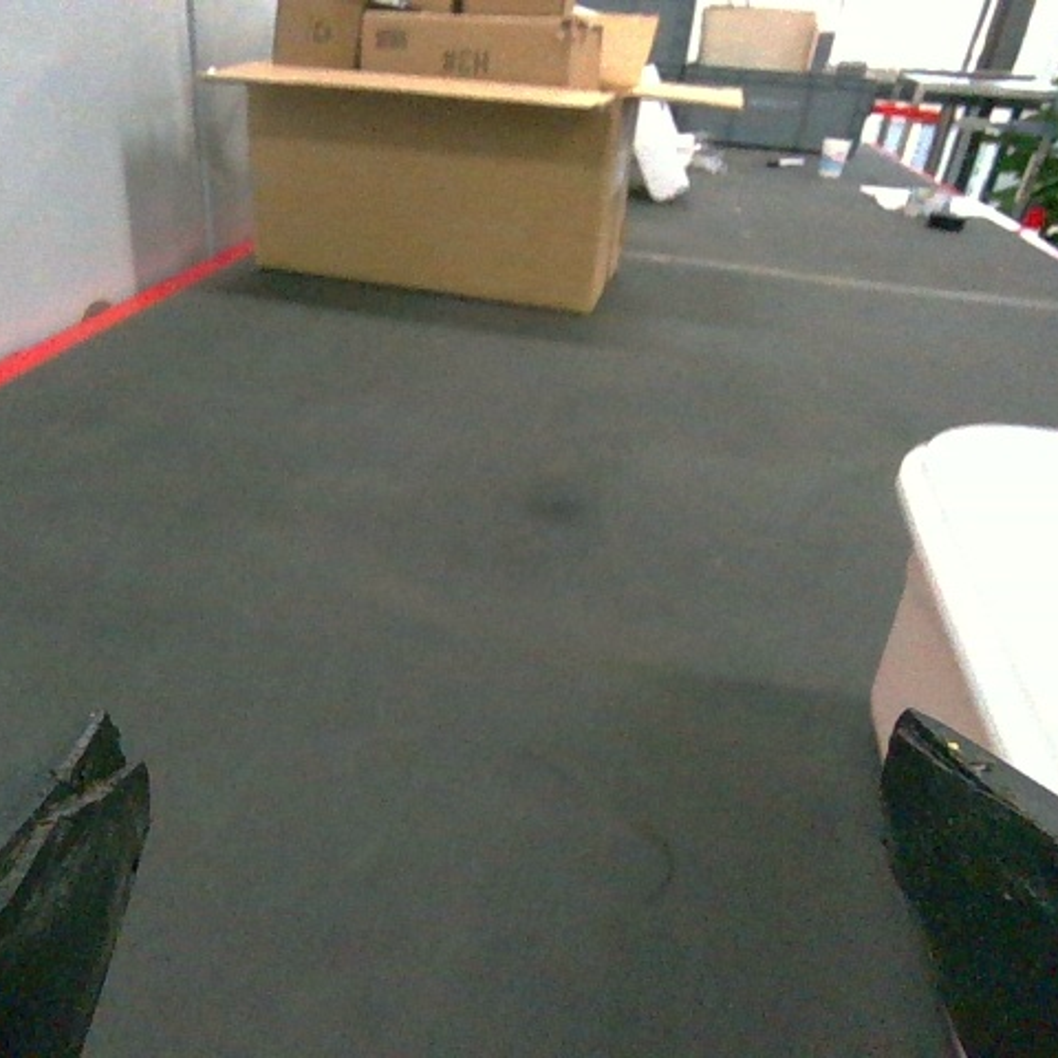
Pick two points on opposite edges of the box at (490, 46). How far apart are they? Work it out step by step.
True size ≈ 28.3 cm
Opposite edges: (361, 36), (601, 56)
Apparent size = √((601 - 361)² + (56 - 36)²) = 241 px
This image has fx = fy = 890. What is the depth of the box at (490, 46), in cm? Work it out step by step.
Depth = focal length · true size / apparent size = 890 · 28.3 / 241 = 104.5 cm
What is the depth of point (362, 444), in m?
0.751
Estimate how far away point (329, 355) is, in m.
0.923
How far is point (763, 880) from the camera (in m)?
0.386
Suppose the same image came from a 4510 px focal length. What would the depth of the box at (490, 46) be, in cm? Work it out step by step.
Depth = focal length · true size / apparent size = 4510 · 28.3 / 241 = 529.6 cm
